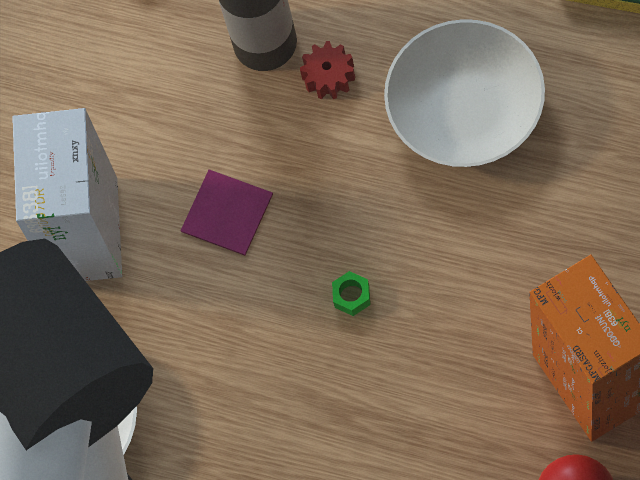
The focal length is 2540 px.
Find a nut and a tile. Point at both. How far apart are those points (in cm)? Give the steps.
Nut: at (347, 282), depth ≈ 225.9 cm
Tile: at (226, 212), depth ≈ 230.1 cm
Offset across the image ≈ 12.6 cm
Depth offset = 230.1 - 225.9 = 4.2 cm
Straight-line distance = sqrt(offset across the image^2 + depth offset^2) = sqrt(12.6^2 + 4.2^2) = 13.3 cm
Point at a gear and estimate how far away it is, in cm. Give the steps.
Position in the image: (327, 70)
Opposite edges: (300, 70), (353, 70)
Apparent size = 353 - 300 = 53 px
Actual size ≈ 4.9 cm
Distance from the camera = focal length * actual size / apparent size = 2540 * 4.9 / 53 = 234.8 cm
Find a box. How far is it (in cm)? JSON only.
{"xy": [68, 190], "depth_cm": 214.9}
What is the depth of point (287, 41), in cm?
232.1
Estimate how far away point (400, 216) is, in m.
2.288
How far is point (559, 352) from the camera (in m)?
2.097
